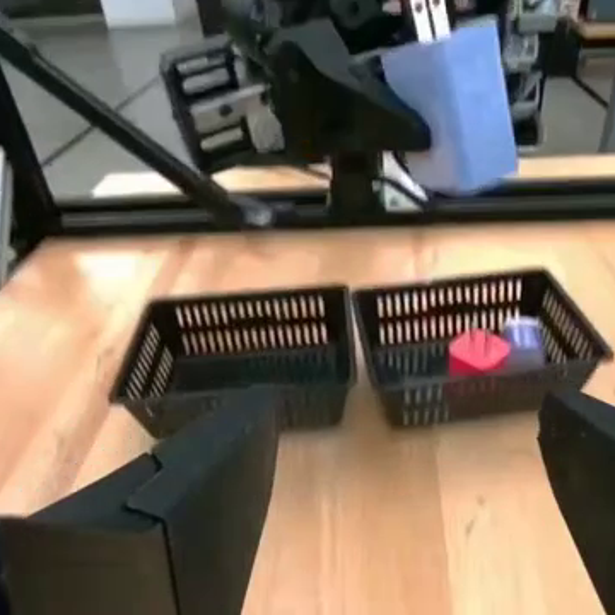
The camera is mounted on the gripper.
**Question:** If the camera were level and pointing due north, would the pale blue plug block at x=443, y=74 be toward the east or west?
**Answer:** east

**Question:** Would the pale blue plug block at x=443, y=74 need a longer hook than the red block at x=477, y=349 to pull it in to the camera?
**Answer:** no

**Question:** Of two statements, 'the red block at x=477, y=349 is left of the centre' and 'the red block at x=477, y=349 is right of the centre', which is false, the first or the second?
**Answer:** the first

**Question:** Moving the red block at x=477, y=349 away from the photo's centre by pulling: which side is the puller on, left or right?
**Answer:** right

